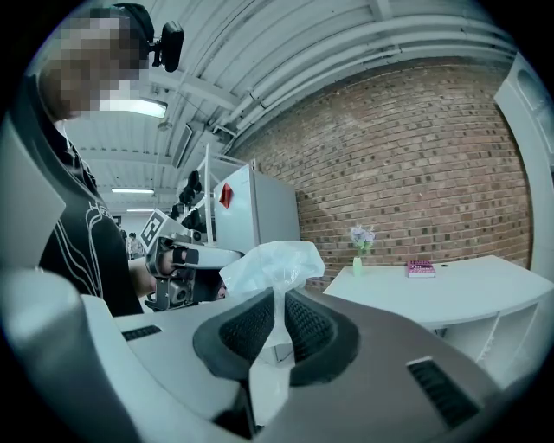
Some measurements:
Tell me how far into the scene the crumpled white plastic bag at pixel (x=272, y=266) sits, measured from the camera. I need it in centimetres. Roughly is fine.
The depth is 11 cm.
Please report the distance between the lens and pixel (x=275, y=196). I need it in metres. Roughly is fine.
Roughly 1.00 m from the viewpoint.
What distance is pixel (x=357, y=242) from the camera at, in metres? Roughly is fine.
Pixel (x=357, y=242) sits about 0.76 m away.
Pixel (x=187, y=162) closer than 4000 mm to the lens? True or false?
true
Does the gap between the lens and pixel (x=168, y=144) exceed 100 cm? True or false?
true
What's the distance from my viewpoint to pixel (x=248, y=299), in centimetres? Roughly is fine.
The depth is 8 cm.
